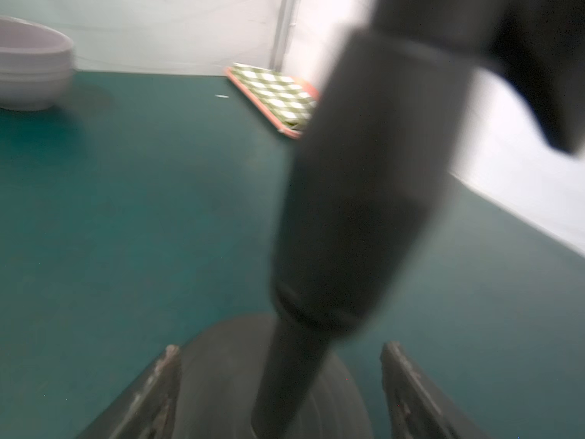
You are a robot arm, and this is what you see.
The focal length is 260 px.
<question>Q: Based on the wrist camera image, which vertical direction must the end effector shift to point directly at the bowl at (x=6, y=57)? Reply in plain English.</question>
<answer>Head up to aim at the bowl at (x=6, y=57).</answer>
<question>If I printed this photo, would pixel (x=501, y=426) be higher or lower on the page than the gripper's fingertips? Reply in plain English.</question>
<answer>In the photo, pixel (x=501, y=426) appears lower than the gripper's fingertips.</answer>
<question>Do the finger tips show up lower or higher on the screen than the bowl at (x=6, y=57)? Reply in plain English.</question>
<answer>In the 2D image, the finger tips appear lower than the bowl at (x=6, y=57).</answer>
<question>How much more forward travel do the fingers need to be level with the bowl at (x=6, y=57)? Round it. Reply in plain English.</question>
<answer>Close to 22 centimeters.</answer>
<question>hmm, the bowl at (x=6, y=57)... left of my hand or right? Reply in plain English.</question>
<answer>Easy: left.</answer>
